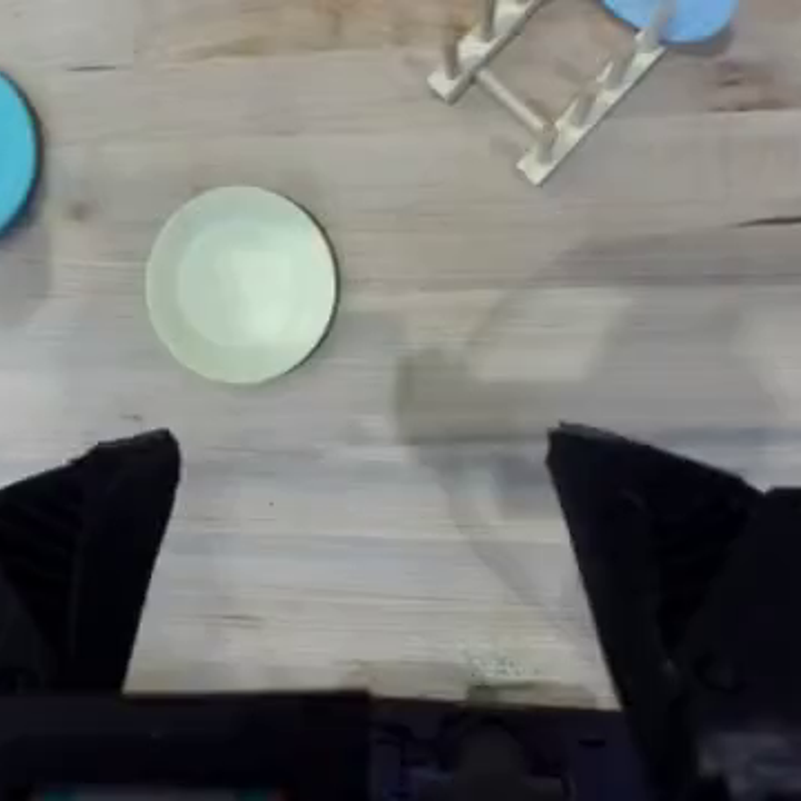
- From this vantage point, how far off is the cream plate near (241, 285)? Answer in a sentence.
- Seen from the camera, the cream plate near (241, 285) lies at a depth of 481 mm.
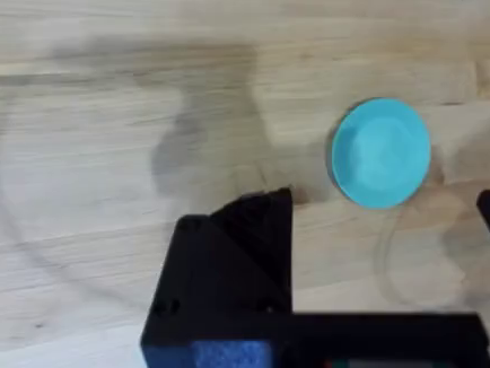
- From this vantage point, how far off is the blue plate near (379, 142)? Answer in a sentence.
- Seen from the camera, the blue plate near (379, 142) lies at a depth of 430 mm.
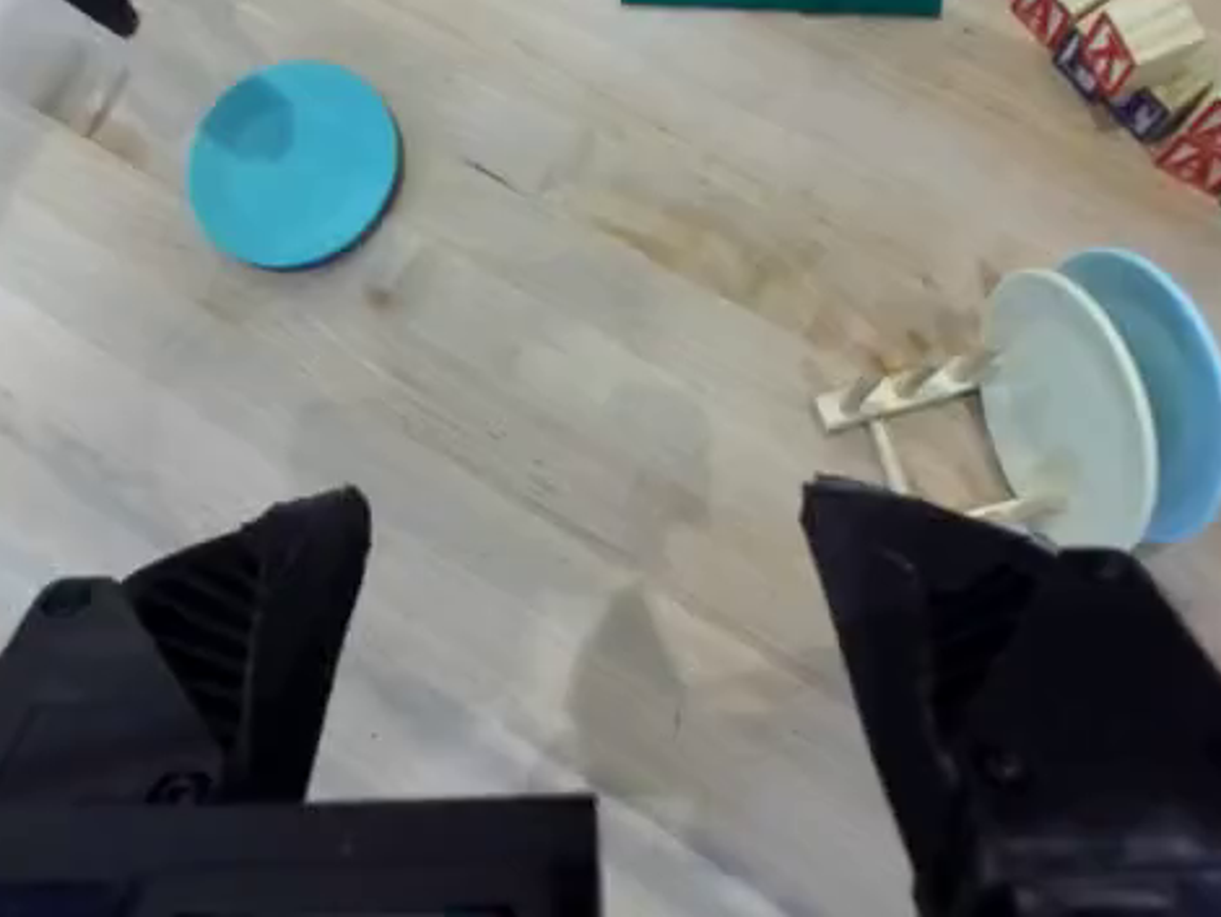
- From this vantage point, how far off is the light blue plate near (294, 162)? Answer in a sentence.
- Seen from the camera, the light blue plate near (294, 162) lies at a depth of 498 mm.
